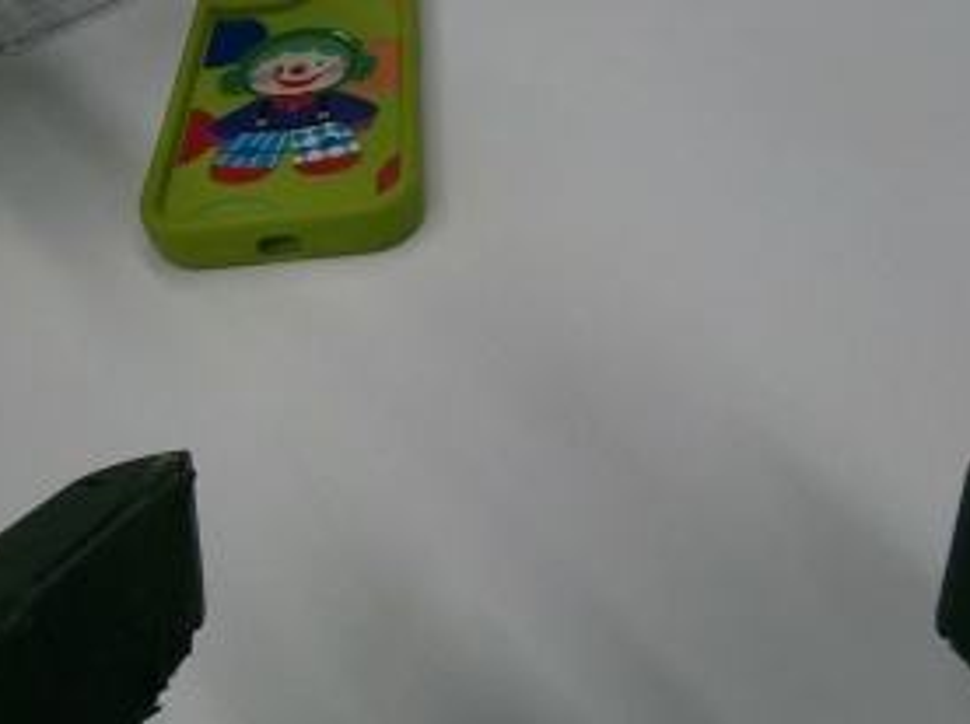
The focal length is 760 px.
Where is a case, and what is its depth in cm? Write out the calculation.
Position in the image: (285, 120)
Endpoints: (162, 134), (418, 134)
Apparent span = 418 − 162 = 256 px
Real span ≈ 7.5 cm
Distance from the camera = focal length × real span ÷ apparent span = 760 × 7.5 ÷ 256 = 22.3 cm
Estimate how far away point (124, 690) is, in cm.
7.1
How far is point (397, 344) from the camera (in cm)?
18.6
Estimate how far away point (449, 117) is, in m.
0.23
